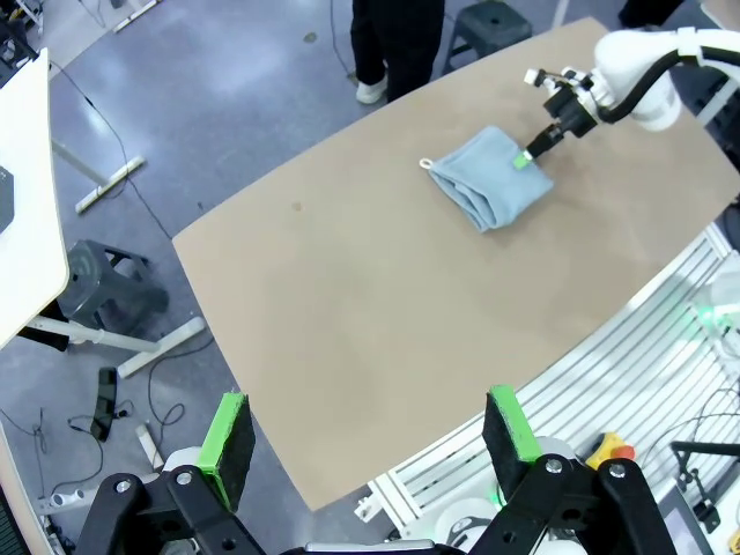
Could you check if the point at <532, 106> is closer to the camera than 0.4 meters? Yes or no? no
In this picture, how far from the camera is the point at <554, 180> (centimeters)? 74.5 centimeters
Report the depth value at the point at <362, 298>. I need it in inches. 28.7 inches
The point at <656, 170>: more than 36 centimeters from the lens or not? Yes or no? yes
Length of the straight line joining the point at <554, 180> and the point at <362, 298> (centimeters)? 43.5 centimeters
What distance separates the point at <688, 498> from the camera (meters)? 0.654 meters
